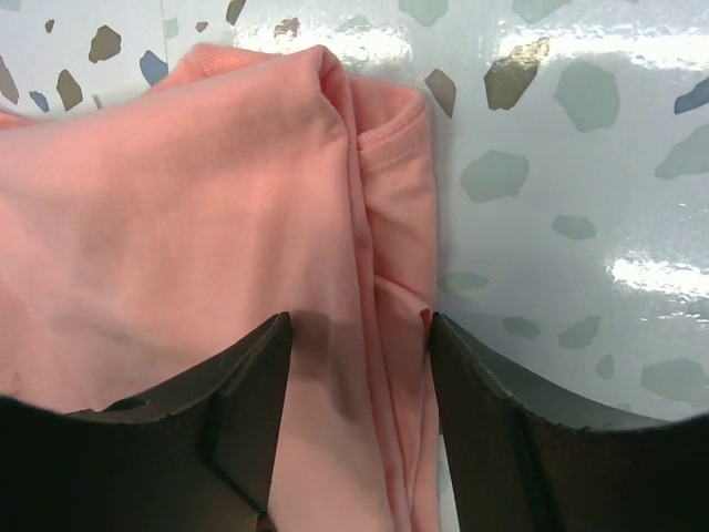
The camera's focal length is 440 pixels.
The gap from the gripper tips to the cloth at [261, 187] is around 56 millimeters.
